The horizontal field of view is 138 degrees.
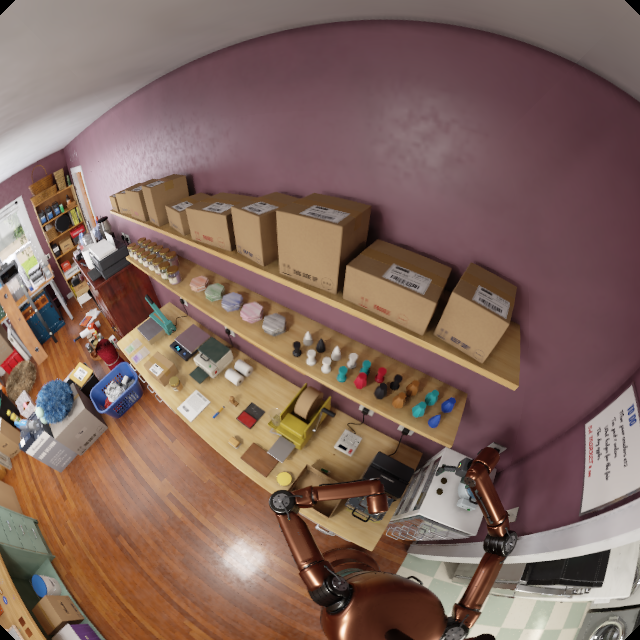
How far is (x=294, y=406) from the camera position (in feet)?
4.518

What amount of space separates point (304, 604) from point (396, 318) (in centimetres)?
211.5

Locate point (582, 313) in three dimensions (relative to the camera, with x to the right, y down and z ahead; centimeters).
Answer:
(72.1, -1.8, 47.8)

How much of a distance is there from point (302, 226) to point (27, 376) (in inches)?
168.23

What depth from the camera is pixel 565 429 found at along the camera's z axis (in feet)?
2.223

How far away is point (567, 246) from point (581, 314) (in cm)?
20.8

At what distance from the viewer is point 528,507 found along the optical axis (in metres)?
0.640

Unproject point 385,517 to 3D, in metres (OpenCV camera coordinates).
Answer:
(0.328, 0.988, 1.050)

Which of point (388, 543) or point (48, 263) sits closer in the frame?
point (388, 543)

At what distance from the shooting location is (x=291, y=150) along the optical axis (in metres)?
0.708

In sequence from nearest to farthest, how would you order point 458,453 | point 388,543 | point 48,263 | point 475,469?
1. point 475,469
2. point 458,453
3. point 388,543
4. point 48,263

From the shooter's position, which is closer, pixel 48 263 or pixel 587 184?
pixel 587 184

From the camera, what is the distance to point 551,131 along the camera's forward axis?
31.0 cm

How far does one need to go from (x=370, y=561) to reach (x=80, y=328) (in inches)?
177.59

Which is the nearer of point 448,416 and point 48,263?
point 448,416

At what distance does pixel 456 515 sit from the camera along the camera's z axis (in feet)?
2.894

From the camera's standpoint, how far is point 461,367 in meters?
0.844

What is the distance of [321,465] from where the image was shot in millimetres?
1259

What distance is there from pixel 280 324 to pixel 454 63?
3.432 ft

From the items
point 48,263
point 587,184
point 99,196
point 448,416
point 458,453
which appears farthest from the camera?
point 48,263

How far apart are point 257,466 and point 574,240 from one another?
1.564 m

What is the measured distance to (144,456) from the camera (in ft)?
6.010

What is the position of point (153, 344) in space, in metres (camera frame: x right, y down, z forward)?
(-1.286, 0.189, 1.776)
